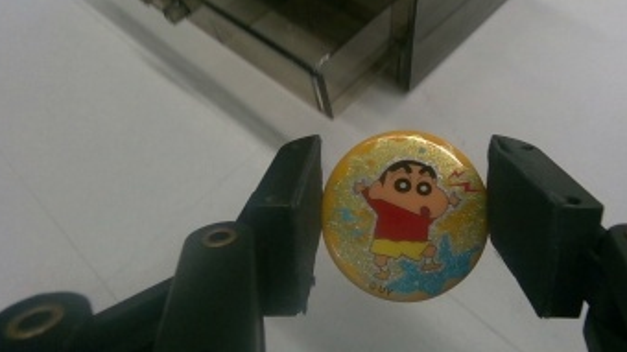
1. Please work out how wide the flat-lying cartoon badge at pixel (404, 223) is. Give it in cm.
About 3.5 centimetres
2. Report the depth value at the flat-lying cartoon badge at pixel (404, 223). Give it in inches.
About 3.3 inches
